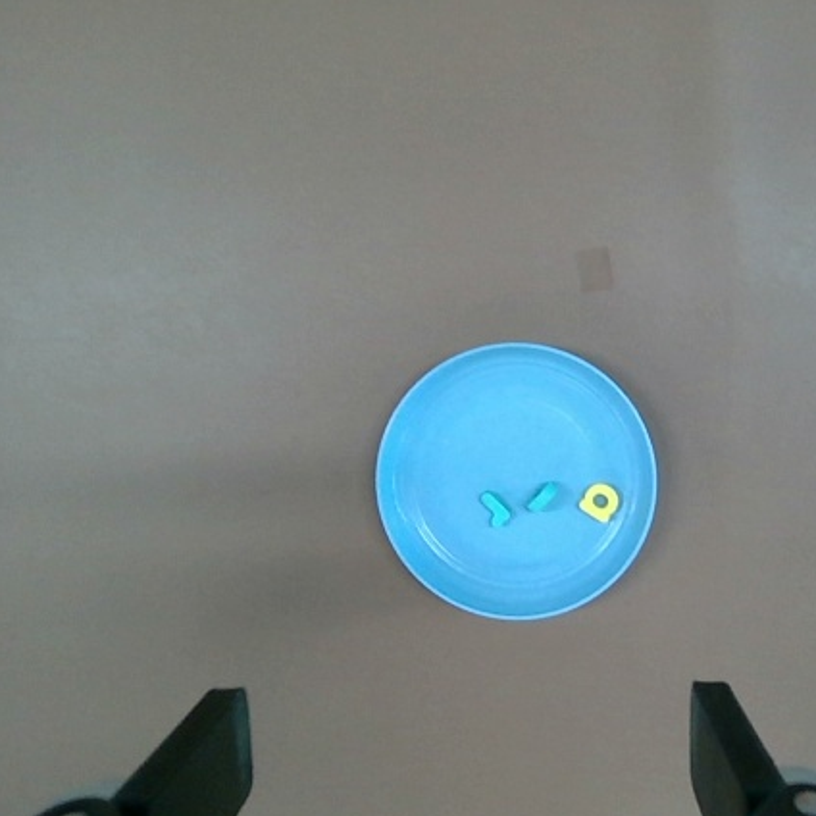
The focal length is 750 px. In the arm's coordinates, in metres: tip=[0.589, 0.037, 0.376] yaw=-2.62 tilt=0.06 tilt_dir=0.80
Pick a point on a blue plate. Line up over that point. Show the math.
Blue plate: at (478, 420)
Spot straight below the gripper: (539, 450)
Error right in the image ~ -0.044 m
Error up in the image ~ 0.023 m
Image right, in the arm's axes = (cos(yaw), sin(yaw)) = (cos(-2.62), sin(-2.62)) = (-0.867, -0.498)
Image up, in the arm's axes = (-sin(yaw), cos(yaw)) = (0.498, -0.867)
Move = error right * image right + error up * image up = -0.044 * (-0.867, -0.498) + 0.023 * (0.498, -0.867) = (0.050, 0.002) m
Goal = tip + move = (0.589, 0.037) + (0.050, 0.002) = (0.639, 0.039) m
Length of the move = sqrt(0.050**2 + 0.002**2) = 0.050 m
Lined up before moving (within 0.02 m)? 0.050 >= 0.02, so no
